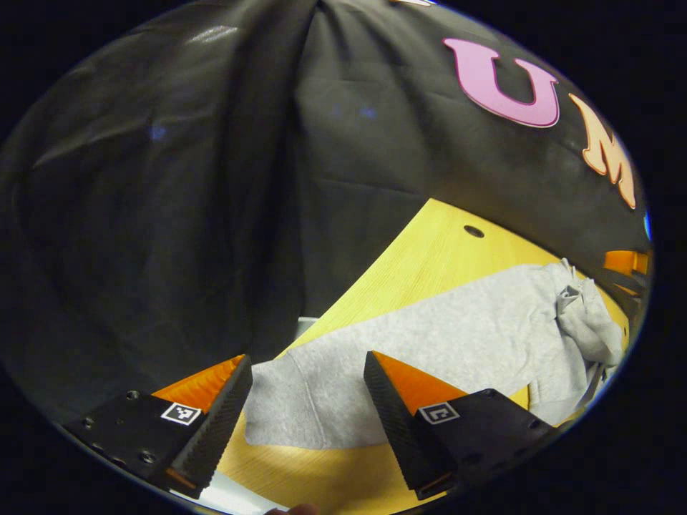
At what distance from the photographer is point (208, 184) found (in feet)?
0.97

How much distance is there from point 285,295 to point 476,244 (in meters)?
0.60

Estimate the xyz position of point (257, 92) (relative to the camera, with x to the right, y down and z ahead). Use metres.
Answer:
(-0.144, -0.357, 0.301)

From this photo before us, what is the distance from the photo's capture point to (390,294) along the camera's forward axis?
278mm

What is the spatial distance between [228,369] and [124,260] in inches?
11.01

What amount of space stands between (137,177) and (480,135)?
699 millimetres

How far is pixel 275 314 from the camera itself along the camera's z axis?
0.71 m

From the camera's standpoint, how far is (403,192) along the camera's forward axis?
61.1 centimetres

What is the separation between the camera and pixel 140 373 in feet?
0.91

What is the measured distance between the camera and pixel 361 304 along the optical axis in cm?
26.0

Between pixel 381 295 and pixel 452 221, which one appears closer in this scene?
pixel 381 295

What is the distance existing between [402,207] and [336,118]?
1.107ft

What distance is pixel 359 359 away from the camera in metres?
0.18

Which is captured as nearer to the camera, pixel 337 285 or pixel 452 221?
pixel 452 221

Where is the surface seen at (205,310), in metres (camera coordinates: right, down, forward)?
(-0.282, 0.127, 0.399)

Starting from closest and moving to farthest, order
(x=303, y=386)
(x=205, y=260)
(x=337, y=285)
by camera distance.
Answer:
(x=303, y=386) → (x=205, y=260) → (x=337, y=285)

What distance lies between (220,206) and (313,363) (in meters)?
0.33

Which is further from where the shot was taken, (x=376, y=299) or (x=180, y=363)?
(x=180, y=363)

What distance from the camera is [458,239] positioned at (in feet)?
1.37

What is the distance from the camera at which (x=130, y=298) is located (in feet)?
0.79

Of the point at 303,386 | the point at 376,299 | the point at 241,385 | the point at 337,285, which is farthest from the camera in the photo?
the point at 337,285

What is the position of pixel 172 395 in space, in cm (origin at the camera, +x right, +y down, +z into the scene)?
(-7.7, 7.5, 6.5)

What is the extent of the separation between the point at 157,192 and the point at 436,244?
0.46 m
